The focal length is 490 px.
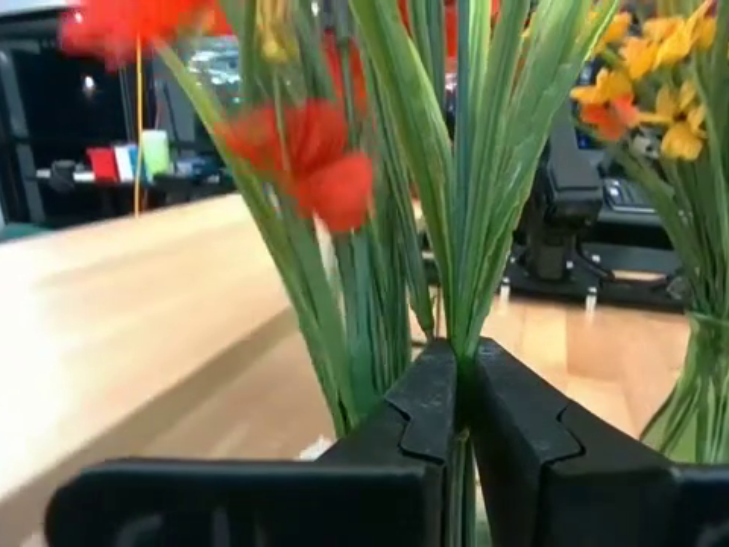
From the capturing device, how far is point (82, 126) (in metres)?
3.41

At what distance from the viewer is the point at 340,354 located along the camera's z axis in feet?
0.39

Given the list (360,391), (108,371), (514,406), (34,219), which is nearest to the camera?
(514,406)

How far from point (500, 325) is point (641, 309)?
0.20 meters

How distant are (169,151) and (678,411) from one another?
2223 millimetres

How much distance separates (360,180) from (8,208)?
437.1 centimetres

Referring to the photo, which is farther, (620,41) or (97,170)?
(97,170)

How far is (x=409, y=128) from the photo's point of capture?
9.6cm

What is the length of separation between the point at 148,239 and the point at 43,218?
396.8 centimetres

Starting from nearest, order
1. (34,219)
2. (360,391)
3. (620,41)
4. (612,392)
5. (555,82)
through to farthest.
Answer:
1. (555,82)
2. (360,391)
3. (620,41)
4. (612,392)
5. (34,219)

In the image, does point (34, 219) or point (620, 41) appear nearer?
point (620, 41)

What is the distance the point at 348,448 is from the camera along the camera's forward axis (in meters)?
0.06

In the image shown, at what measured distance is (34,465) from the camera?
0.10 m

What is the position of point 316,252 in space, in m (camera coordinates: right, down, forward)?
(-0.011, -0.005, 0.113)

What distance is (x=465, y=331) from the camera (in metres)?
0.10

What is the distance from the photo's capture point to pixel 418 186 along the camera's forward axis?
10.0 centimetres

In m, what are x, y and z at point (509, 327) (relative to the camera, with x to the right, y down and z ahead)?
(0.165, 0.061, 0.548)

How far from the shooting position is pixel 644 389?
41.2 cm

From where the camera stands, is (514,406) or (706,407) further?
(706,407)

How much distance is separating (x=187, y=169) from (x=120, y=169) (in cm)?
26.0

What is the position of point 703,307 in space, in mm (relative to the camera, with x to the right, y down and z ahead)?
(172, 17, 235)

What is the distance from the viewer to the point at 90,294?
20.5cm

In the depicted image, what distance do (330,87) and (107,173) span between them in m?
2.36
